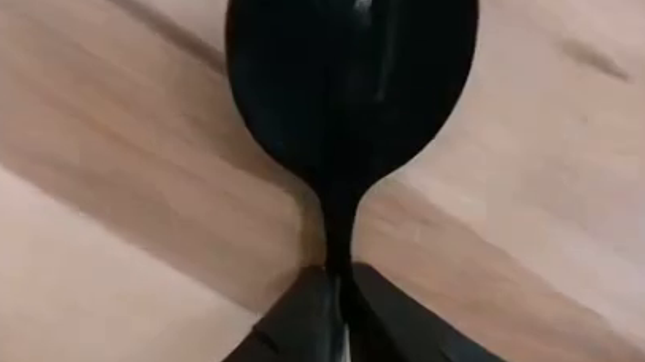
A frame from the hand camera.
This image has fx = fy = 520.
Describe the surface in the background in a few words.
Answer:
light wood-grain surface
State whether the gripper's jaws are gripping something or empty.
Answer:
gripping something
How far would I have to move to get from the spot at (167, 173) to the dark spoon at (350, 38) in a straight line in m? Format: JSON
Answer:
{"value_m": 0.043}
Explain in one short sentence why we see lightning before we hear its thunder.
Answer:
Light travels much faster than sound.
What's the distance to the dark spoon at (350, 38) from the camera position in m? Format: JSON
Answer:
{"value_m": 0.085}
0.06 m — is the spot at (96, 294) closer than that to the camera? Format: JSON
Answer:
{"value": false}
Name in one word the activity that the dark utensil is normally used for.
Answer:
eating
